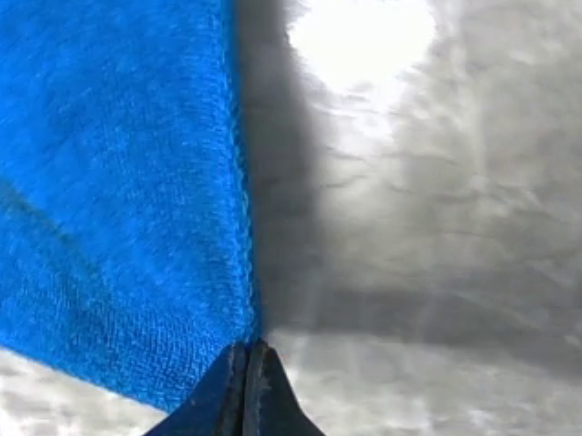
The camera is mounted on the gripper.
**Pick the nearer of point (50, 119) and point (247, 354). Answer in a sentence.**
Between point (50, 119) and point (247, 354), the one that comes first in depth is point (247, 354).

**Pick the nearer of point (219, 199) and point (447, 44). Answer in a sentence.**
Between point (219, 199) and point (447, 44), the one that comes first in depth is point (447, 44).

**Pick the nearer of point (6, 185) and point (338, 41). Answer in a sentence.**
Between point (6, 185) and point (338, 41), the one that comes first in depth is point (338, 41).

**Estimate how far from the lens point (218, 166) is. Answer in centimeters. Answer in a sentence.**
The depth of point (218, 166) is 14.7 cm.

